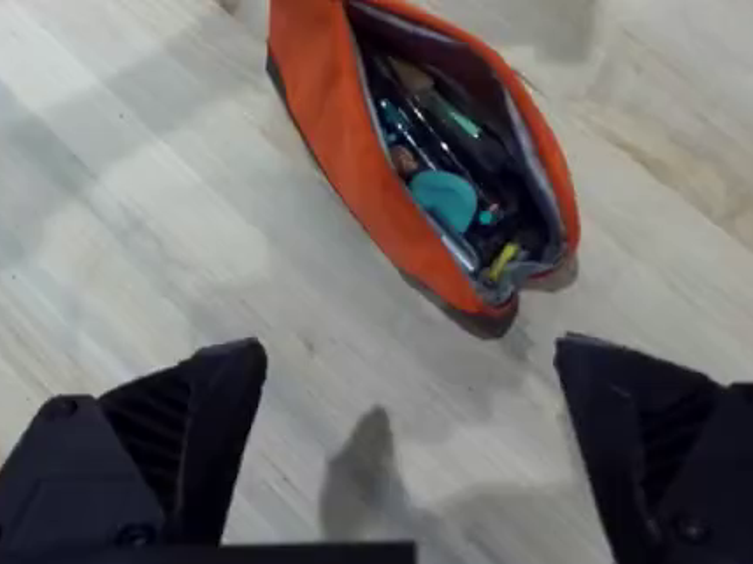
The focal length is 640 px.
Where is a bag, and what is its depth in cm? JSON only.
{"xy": [425, 150], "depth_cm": 35.8}
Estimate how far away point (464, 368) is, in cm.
36.6
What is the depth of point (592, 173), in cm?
38.2
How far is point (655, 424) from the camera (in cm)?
12.9
